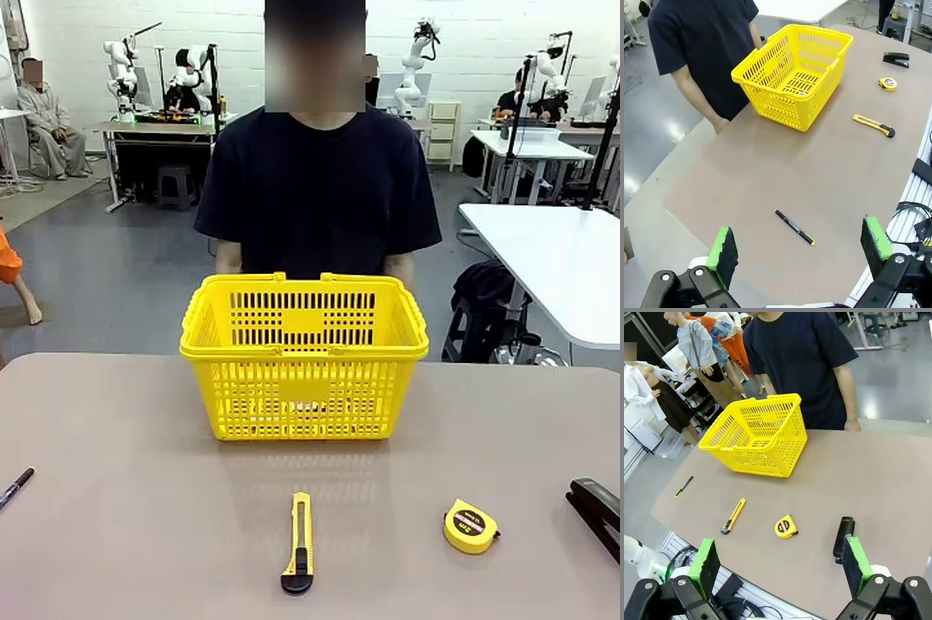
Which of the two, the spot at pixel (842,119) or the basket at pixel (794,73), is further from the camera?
The basket at pixel (794,73) is deeper.
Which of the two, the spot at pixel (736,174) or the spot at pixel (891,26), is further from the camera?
The spot at pixel (891,26) is deeper.
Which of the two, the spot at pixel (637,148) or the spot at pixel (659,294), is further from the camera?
The spot at pixel (637,148) is deeper.
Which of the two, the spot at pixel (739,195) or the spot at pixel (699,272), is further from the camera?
The spot at pixel (739,195) is deeper.
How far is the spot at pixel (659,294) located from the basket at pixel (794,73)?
About 0.887 m, straight-line.
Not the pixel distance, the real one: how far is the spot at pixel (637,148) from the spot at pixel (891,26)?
Somewhere around 2.936 m.
